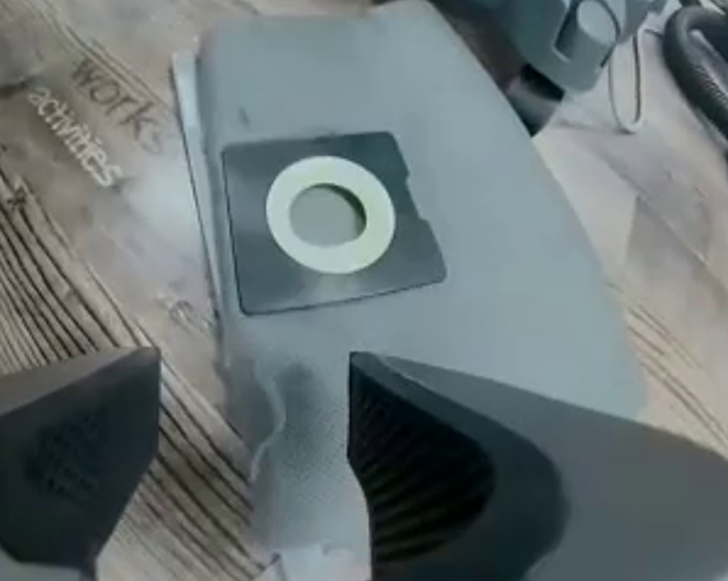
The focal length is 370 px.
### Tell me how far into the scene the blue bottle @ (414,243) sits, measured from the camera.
No blue bottle in view, so I can't say.

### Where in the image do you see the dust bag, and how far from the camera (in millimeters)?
(428,228), 195 mm

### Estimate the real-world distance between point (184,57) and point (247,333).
178 mm

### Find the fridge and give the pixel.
There isn't a fridge in this view.

